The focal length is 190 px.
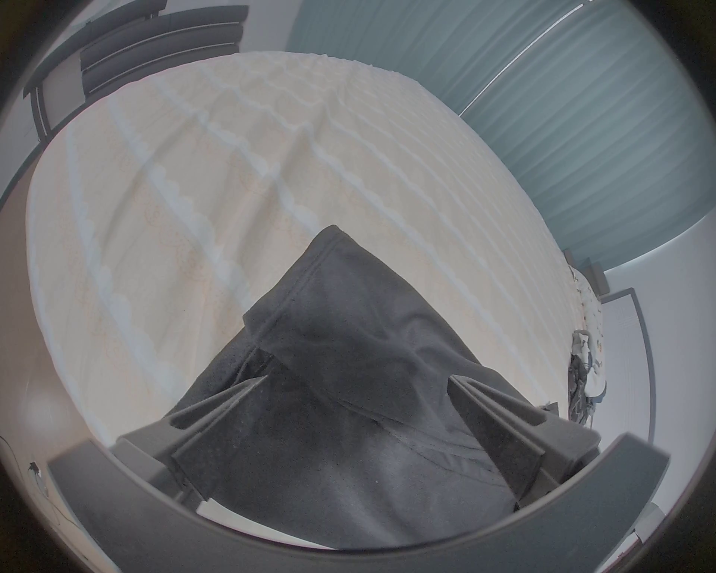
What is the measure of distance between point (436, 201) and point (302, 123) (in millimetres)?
203

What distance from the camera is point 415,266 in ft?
0.623

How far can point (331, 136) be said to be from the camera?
0.205m

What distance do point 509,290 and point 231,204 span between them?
1.289ft

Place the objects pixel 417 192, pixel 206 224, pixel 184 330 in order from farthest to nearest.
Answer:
pixel 417 192 > pixel 206 224 > pixel 184 330

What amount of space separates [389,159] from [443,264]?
16.2 cm

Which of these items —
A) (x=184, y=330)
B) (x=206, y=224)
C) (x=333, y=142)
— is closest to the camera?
(x=184, y=330)

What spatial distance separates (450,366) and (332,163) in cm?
23.5

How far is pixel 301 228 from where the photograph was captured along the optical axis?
0.487 feet

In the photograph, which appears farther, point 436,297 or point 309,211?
point 436,297

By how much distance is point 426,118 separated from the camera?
0.416m

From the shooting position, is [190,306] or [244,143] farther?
[244,143]

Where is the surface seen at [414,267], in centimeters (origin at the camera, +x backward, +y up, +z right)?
(-18.9, 2.0, 5.7)

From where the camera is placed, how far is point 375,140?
9.54 inches

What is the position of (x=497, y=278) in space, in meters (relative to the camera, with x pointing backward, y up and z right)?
(-0.266, 0.013, 0.222)

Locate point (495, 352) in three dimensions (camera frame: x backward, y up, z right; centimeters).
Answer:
(-20.9, -8.4, 17.7)

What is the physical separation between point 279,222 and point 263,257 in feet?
0.111

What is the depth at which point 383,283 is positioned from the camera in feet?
0.509

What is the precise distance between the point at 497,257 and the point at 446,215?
133 millimetres

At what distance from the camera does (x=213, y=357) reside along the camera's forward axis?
0.090 m

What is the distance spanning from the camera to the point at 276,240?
0.135 m

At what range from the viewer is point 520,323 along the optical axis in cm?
26.1

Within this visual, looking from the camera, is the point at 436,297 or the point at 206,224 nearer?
the point at 206,224
